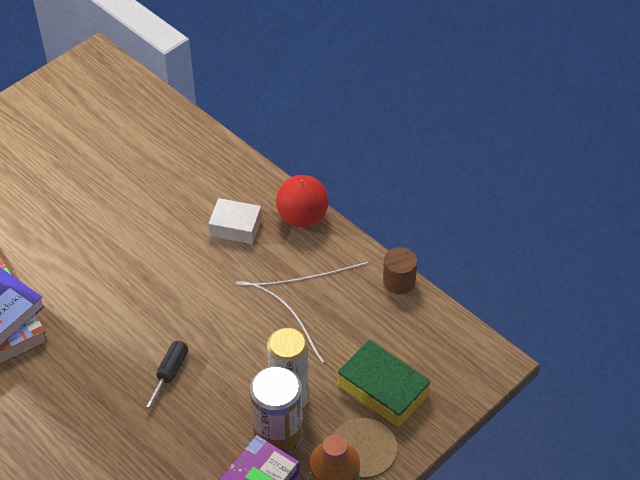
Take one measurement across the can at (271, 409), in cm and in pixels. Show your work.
Real size ≈ 6.3 cm
Endpoints: (252, 410), (301, 409)
Size in the image = √((301 - 252)² + (410 - 409)²) = 49 px
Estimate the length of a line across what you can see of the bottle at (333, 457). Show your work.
Real size ≈ 5.8 cm
Endpoints: (311, 457), (358, 457)
Size in the image = 358 - 311 = 47 px
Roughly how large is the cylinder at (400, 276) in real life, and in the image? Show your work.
Real size ≈ 6.7 cm
Endpoints: (400, 247), (400, 293)
Size in the image = 293 - 247 = 46 px
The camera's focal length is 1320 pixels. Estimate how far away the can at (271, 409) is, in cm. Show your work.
Distance = focal length · real size / size in the image = 1320 · 6.3 / 49 = 169.7 cm
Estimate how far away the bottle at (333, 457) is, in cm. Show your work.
Distance = focal length · real size / size in the image = 1320 · 5.8 / 47 = 162.9 cm
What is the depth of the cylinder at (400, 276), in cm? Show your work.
Distance = focal length · real size / size in the image = 1320 · 6.7 / 46 = 192.3 cm
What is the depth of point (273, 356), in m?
1.700
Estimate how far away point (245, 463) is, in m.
1.636
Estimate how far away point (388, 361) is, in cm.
180.8
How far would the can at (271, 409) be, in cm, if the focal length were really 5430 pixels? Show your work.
Distance = focal length · real size / size in the image = 5430 · 6.3 / 49 = 698.1 cm
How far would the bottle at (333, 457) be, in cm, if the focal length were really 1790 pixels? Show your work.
Distance = focal length · real size / size in the image = 1790 · 5.8 / 47 = 220.9 cm
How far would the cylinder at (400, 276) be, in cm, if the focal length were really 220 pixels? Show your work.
Distance = focal length · real size / size in the image = 220 · 6.7 / 46 = 32.0 cm
